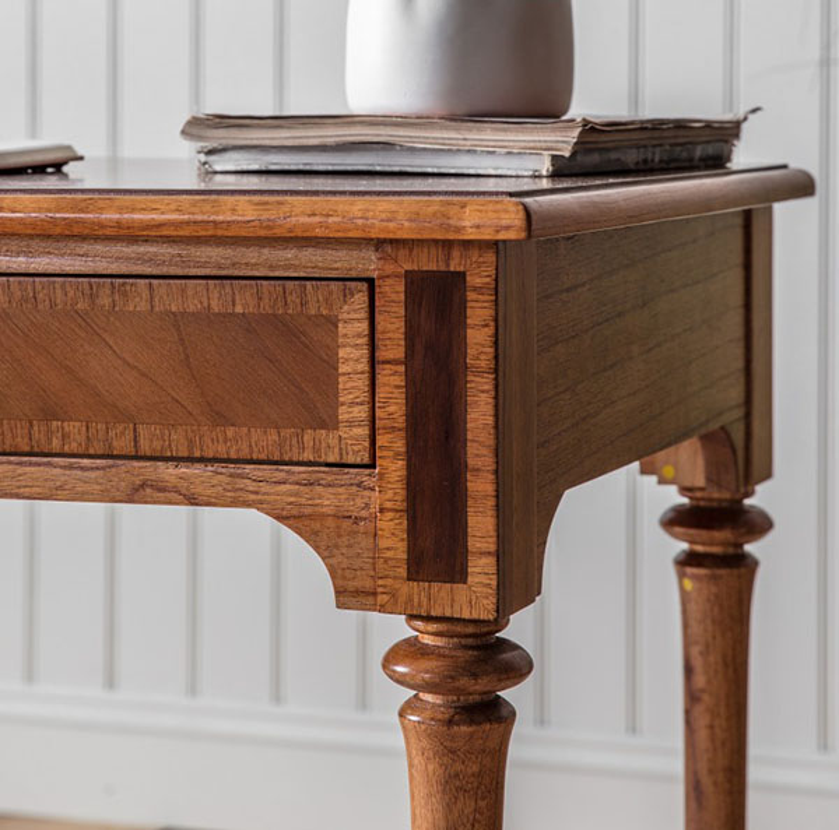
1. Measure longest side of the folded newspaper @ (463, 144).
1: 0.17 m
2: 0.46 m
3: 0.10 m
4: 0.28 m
4: 0.28 m
